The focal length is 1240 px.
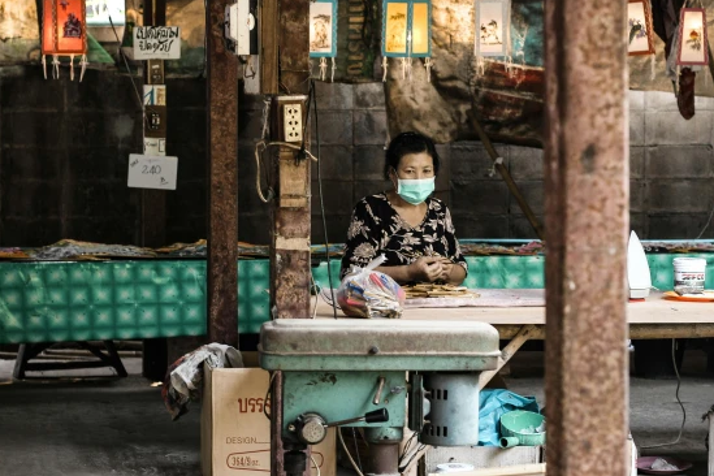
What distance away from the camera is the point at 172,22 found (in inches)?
423

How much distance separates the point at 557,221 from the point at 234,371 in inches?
148

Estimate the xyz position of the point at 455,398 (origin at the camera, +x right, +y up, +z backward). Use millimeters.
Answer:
(344, -559, -4308)

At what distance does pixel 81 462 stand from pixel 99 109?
575 centimetres

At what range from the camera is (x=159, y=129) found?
934 centimetres

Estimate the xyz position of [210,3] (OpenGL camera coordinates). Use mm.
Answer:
(-834, 1332, -7059)

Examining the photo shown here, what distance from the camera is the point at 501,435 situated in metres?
6.09

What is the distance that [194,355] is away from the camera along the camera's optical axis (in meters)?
6.65

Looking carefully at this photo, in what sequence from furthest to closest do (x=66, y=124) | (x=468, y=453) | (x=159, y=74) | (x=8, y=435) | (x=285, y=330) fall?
(x=66, y=124), (x=159, y=74), (x=8, y=435), (x=468, y=453), (x=285, y=330)

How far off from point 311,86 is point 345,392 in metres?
1.89

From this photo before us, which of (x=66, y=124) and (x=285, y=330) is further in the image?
(x=66, y=124)

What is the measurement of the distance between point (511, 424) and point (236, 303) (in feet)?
6.66

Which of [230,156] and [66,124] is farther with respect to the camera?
[66,124]

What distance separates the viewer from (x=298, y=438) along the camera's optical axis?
4266 mm

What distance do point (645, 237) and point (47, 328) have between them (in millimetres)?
6293

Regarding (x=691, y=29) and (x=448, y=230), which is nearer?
(x=448, y=230)

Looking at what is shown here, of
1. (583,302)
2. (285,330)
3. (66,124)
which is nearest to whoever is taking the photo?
(583,302)

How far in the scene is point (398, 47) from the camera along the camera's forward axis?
957 cm

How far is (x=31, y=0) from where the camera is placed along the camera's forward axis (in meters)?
10.6

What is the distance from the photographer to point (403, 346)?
4268 millimetres

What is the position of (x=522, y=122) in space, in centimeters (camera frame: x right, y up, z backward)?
(142, 99, -1069)

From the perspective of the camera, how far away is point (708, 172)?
12567mm

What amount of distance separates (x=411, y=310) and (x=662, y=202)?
7.30m
